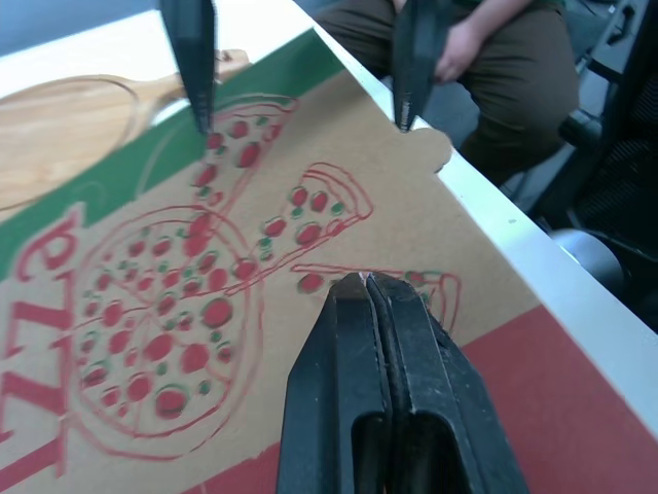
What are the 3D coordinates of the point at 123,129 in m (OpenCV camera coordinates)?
(-0.181, -0.105, 0.350)

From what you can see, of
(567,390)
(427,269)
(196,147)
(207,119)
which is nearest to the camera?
(567,390)

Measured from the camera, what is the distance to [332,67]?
170mm

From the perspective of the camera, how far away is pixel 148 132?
20.1 cm

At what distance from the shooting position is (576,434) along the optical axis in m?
0.08

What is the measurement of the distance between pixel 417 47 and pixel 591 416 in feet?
0.35

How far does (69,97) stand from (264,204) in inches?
13.78

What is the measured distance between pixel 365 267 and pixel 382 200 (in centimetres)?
2.3

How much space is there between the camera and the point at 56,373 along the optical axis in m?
0.14

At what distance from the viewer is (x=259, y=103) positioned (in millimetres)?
177

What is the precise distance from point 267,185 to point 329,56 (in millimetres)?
70

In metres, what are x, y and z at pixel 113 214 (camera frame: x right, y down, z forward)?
(-0.096, -0.015, 0.177)

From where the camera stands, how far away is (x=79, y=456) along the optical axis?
0.12 m

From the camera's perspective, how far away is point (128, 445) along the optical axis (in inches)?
4.56

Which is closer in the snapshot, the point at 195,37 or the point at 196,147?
the point at 195,37

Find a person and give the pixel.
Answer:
(492, 51)

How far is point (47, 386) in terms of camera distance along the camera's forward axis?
0.14m

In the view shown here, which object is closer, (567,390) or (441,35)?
(567,390)
